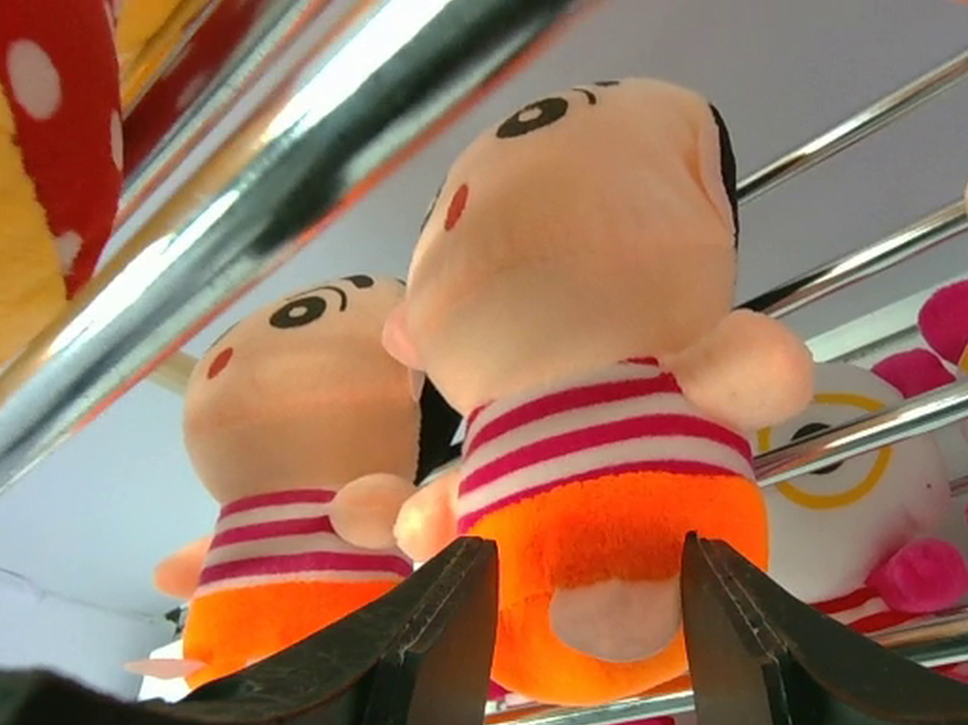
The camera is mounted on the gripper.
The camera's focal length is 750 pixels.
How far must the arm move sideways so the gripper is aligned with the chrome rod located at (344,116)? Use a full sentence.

The lateral shift required before the jaws line up with the chrome rod located at (344,116) is 1.5 cm left.

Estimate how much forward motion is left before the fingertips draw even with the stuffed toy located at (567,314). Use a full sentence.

Counting only the direction the gripper points, the stuffed toy located at (567,314) is ahead of the jaw tips by 5.7 cm.

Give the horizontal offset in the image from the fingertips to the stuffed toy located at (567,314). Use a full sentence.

Measured sideways from the fingers, the position of the stuffed toy located at (567,314) is 0.3 cm left.

